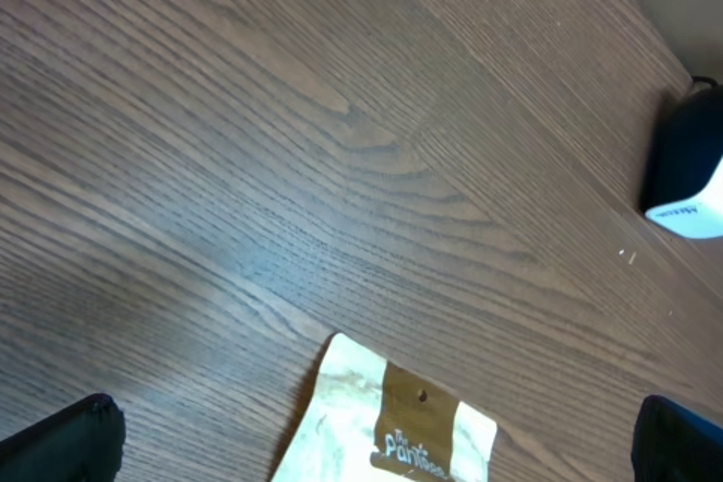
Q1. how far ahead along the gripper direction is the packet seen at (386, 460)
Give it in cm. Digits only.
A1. 14

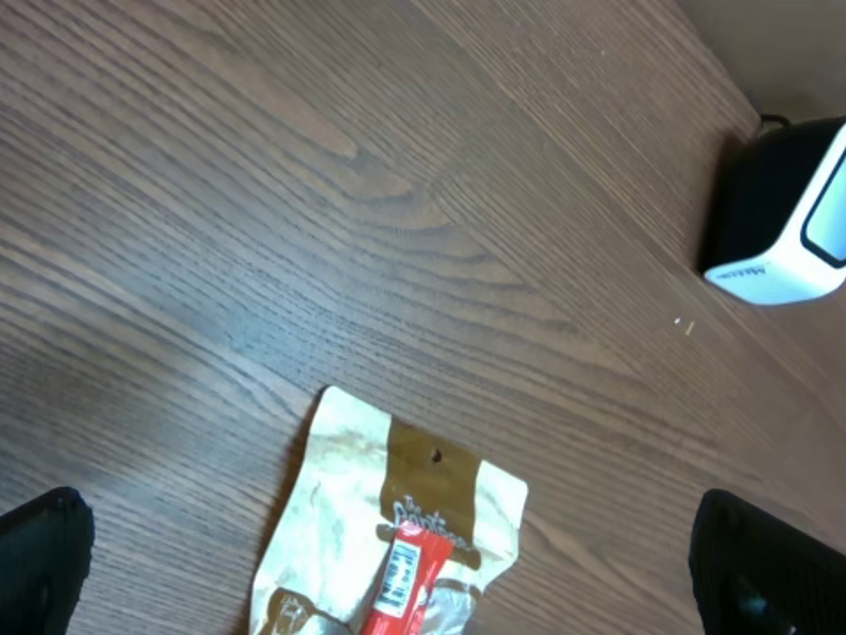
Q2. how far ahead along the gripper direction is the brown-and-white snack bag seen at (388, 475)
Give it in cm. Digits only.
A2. 16

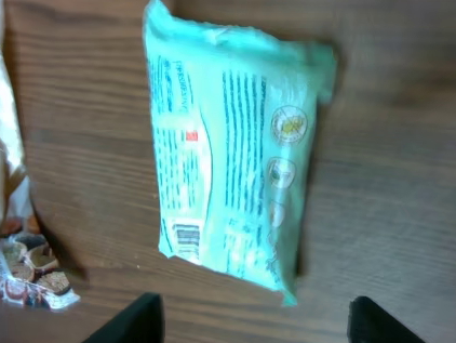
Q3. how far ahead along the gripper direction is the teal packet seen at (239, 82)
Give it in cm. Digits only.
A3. 5

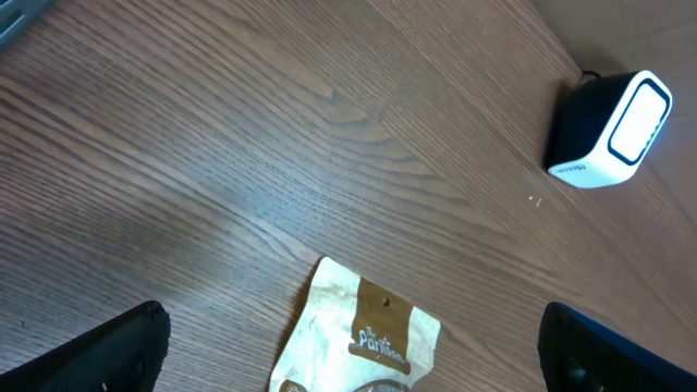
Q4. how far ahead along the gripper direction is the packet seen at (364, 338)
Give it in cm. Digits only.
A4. 15

